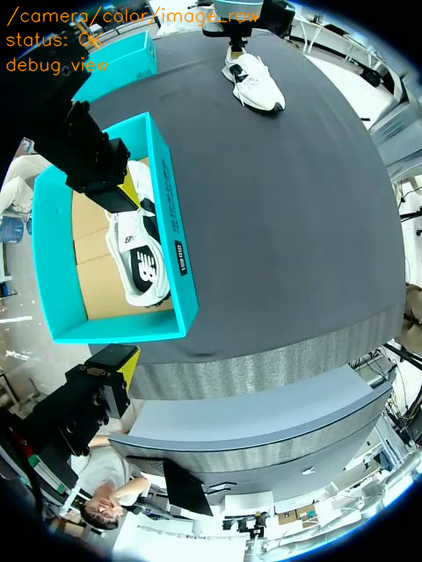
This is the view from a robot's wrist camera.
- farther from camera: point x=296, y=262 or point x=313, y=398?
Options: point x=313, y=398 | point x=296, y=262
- point x=313, y=398
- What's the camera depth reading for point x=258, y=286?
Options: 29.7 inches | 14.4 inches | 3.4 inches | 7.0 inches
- 14.4 inches
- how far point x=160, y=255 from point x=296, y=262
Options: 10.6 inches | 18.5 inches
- 10.6 inches
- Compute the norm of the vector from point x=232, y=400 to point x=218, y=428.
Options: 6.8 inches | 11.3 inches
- 6.8 inches
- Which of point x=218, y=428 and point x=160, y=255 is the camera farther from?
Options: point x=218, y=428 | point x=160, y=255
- point x=218, y=428
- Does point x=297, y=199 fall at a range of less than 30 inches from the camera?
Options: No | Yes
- Yes
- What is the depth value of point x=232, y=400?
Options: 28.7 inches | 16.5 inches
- 28.7 inches
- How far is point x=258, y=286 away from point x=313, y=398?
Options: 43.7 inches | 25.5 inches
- 25.5 inches
